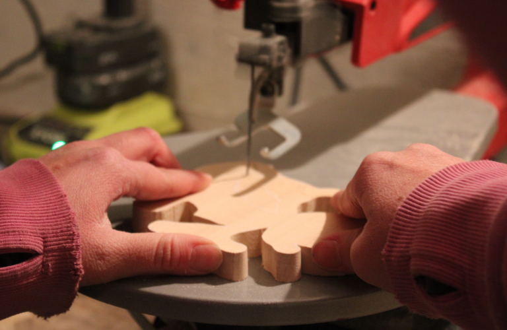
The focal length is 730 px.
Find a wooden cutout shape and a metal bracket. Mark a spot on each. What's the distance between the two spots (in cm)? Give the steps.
Wooden cutout shape: pixel (252, 220), depth ≈ 38.4 cm
Metal bracket: pixel (264, 125), depth ≈ 44.2 cm
Offset across the image ≈ 5.3 cm
Depth offset = 44.2 − 38.4 = 5.8 cm
Distance = √(offset across the image² + depth offset²) = √(5.3² + 5.8²) = 7.9 cm
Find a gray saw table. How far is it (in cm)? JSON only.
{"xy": [317, 168], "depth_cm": 47.3}
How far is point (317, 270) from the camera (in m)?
0.359
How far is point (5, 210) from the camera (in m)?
0.338
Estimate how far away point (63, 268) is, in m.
0.341
